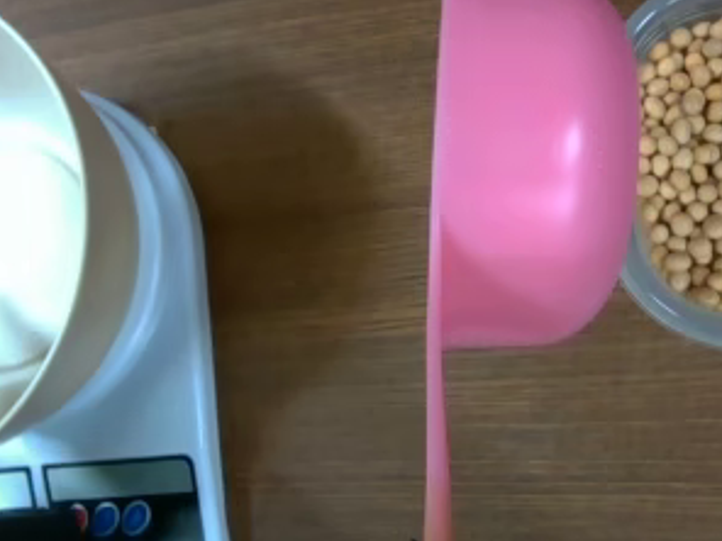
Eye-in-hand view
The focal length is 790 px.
depth reading for pixel x=169, y=349 - 322mm
depth reading for pixel x=264, y=52 - 352mm
depth reading for pixel x=396, y=456 - 316mm
depth reading for pixel x=271, y=271 - 339mm
